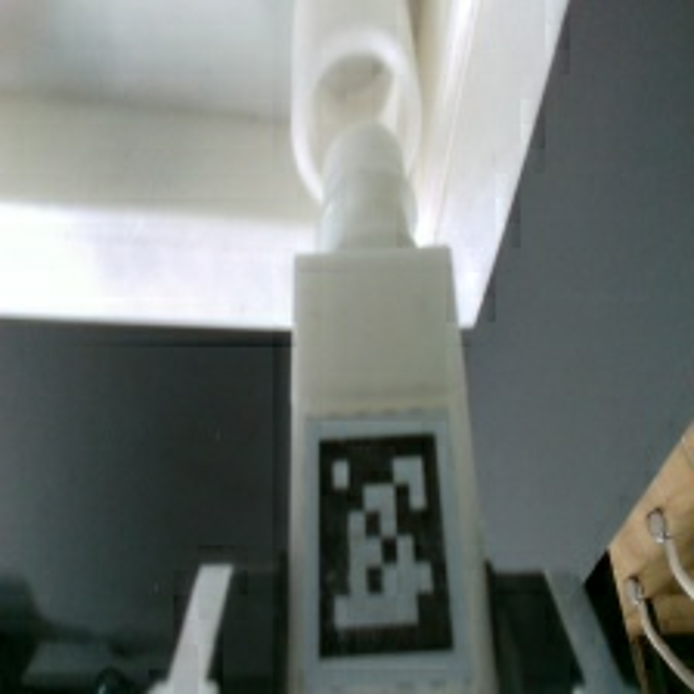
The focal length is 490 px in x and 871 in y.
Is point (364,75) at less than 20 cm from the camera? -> yes
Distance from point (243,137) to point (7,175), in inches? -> Straight line: 2.5 in.
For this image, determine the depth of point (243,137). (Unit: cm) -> 14.8 cm from the camera.
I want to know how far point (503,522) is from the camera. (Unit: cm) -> Roughly 29.2 cm.
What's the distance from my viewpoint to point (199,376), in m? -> Around 0.212 m.
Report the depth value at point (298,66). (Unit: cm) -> It's roughly 12.1 cm from the lens.
